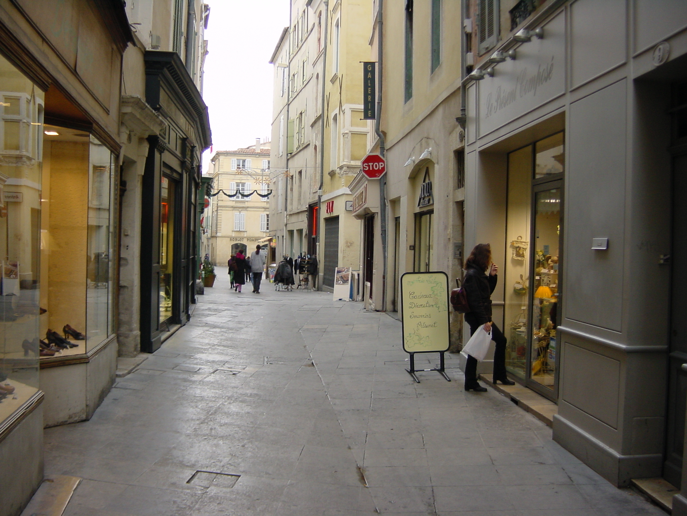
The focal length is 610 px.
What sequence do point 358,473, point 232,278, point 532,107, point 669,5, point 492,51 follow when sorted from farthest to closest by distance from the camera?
1. point 232,278
2. point 492,51
3. point 532,107
4. point 358,473
5. point 669,5

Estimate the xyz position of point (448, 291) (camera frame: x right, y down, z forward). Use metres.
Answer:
(1.46, 0.46, 8.40)

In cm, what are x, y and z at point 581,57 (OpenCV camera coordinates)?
(189, -159, 484)

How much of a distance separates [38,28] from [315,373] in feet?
17.2

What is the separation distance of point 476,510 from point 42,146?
13.2ft

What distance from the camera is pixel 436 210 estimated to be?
10039mm

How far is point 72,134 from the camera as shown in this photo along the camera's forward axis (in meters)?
5.71

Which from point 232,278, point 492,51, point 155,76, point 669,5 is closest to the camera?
point 669,5

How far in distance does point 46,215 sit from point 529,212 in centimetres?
520

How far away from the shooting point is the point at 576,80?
4.91 meters

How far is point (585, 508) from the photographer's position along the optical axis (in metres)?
3.83

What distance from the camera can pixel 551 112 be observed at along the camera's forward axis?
5.41 metres

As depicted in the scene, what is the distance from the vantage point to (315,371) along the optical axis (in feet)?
26.7

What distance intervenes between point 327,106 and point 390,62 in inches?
466

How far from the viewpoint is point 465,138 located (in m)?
8.25

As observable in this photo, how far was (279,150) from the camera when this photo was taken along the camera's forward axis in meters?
38.0

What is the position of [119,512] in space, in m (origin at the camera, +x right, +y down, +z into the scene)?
(-1.34, 1.53, 3.65)

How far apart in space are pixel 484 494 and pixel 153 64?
7.31 m

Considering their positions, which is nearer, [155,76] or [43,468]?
[43,468]

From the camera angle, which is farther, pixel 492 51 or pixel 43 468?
pixel 492 51

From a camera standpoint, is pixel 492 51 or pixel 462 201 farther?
pixel 462 201

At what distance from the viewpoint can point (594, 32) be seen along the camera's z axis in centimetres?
463

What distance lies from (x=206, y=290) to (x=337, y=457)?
63.5 ft
